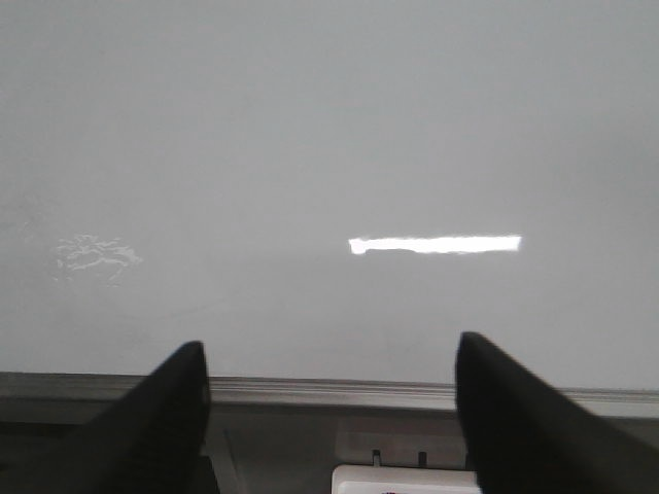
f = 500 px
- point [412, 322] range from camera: 0.35 meters
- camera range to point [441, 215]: 0.35 meters
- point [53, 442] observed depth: 0.47 meters
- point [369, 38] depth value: 0.35 meters
